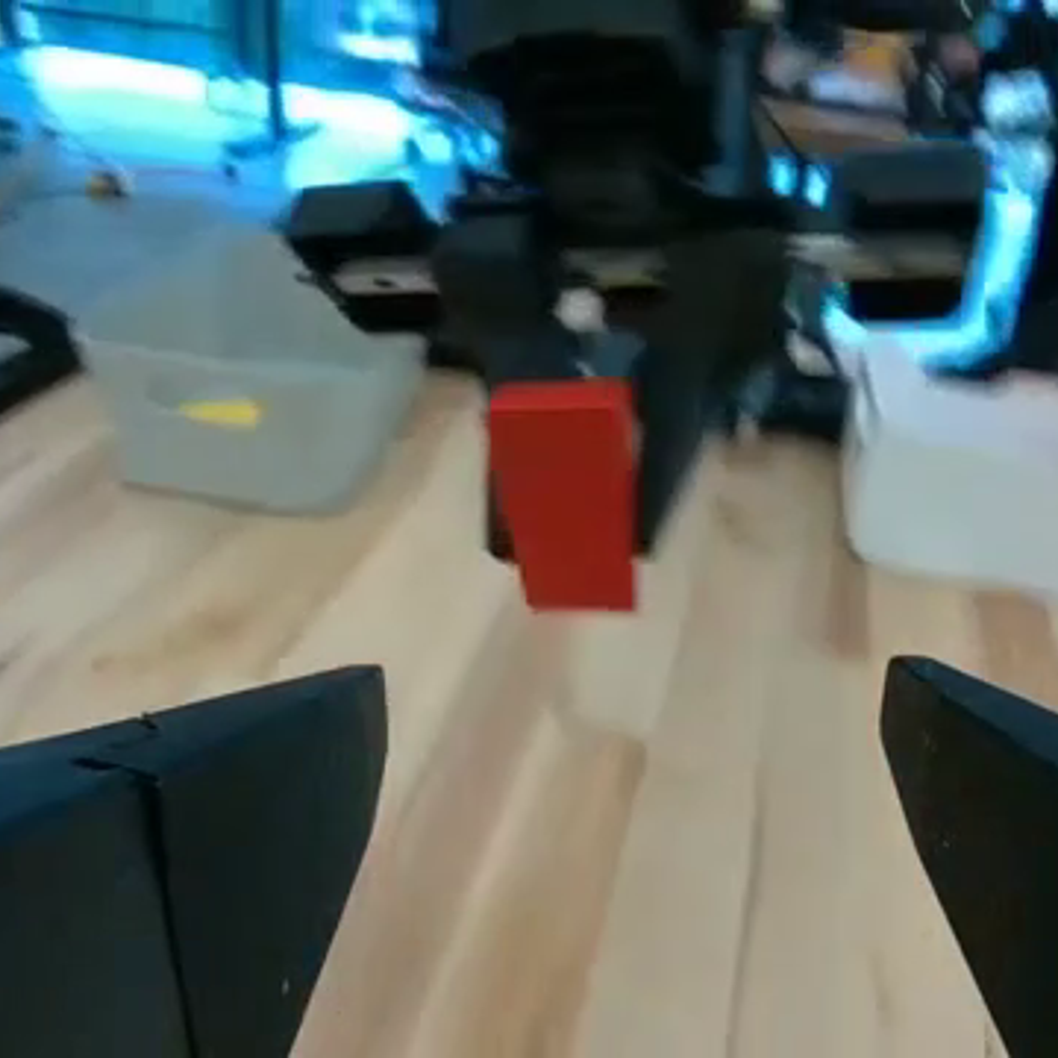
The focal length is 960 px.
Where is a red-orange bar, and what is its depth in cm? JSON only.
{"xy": [559, 424], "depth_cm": 20.7}
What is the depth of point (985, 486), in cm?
46.0
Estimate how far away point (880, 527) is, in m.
0.489
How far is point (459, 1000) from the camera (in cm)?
28.8
